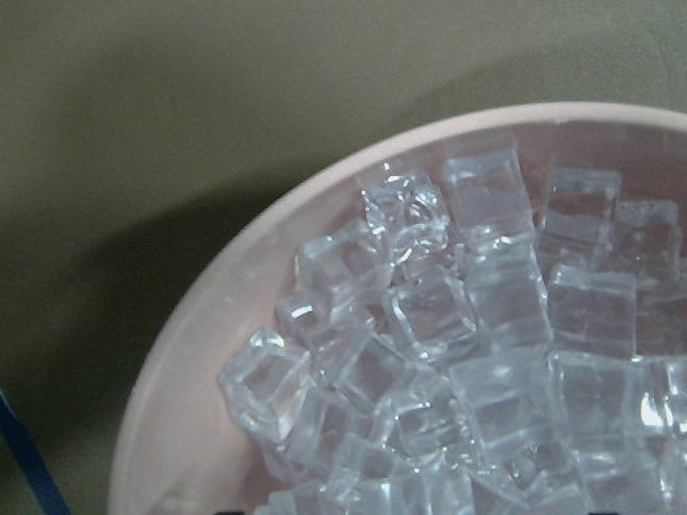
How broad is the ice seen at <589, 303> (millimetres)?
Somewhere near 24 millimetres.
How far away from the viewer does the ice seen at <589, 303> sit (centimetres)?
17.7 centimetres.
